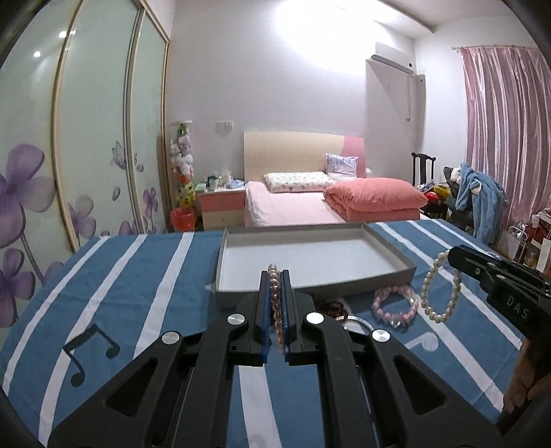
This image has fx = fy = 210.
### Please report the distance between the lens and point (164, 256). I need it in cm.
38.7 centimeters

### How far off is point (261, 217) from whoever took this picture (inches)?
56.0 inches

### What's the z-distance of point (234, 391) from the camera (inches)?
6.2 inches

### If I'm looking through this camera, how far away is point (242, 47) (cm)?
173.9 centimeters

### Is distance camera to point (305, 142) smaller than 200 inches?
yes

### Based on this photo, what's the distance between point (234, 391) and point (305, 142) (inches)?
93.0 inches

